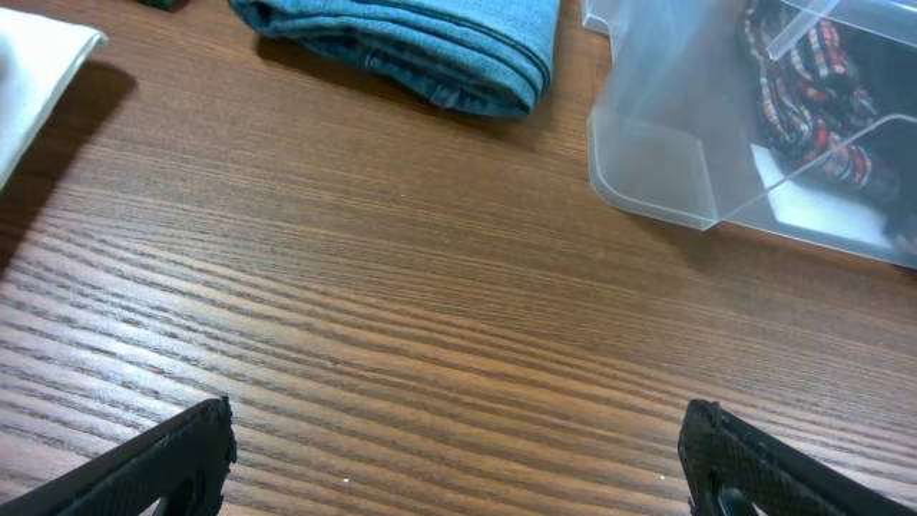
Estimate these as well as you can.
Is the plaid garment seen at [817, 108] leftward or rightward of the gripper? right
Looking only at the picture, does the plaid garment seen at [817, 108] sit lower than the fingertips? no
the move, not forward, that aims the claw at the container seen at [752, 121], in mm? 127 right and 38 up
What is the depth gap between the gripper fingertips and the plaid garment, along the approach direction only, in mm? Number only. 124
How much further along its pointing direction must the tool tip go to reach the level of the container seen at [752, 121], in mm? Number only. 134
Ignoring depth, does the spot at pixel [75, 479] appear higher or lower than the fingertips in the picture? lower
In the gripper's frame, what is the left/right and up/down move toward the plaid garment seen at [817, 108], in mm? 146 right and 45 up
